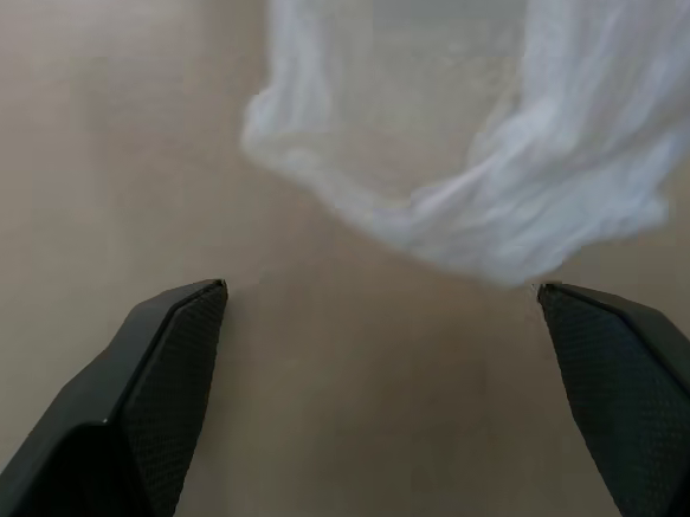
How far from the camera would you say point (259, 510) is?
78mm

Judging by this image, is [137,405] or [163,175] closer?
[137,405]

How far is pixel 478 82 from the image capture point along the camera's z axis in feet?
0.407

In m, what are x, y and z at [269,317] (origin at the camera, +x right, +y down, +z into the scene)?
(-0.016, 0.013, 0.100)

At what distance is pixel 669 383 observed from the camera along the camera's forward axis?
0.062 m

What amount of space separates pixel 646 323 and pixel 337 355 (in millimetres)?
55

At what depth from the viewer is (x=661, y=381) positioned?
6.4 cm

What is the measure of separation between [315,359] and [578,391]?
0.051 metres

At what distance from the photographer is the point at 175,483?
69mm

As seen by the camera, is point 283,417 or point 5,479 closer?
point 5,479

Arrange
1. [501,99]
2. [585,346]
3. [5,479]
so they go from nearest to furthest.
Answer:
1. [5,479]
2. [585,346]
3. [501,99]

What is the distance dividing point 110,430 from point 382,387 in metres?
0.051

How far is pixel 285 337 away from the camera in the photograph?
0.098 m

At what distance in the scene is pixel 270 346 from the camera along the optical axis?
0.318 feet

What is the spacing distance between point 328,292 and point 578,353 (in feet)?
0.166

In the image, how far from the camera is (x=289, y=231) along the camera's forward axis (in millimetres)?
108

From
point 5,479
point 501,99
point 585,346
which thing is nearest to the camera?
point 5,479

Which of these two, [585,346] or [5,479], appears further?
[585,346]

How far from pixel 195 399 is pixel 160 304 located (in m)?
0.017

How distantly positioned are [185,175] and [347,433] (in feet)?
0.232

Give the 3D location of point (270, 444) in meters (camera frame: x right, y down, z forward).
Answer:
(-0.014, 0.035, 0.086)

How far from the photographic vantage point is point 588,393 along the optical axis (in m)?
0.082

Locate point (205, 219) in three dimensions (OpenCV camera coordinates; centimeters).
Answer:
(-3.3, -0.9, 10.8)
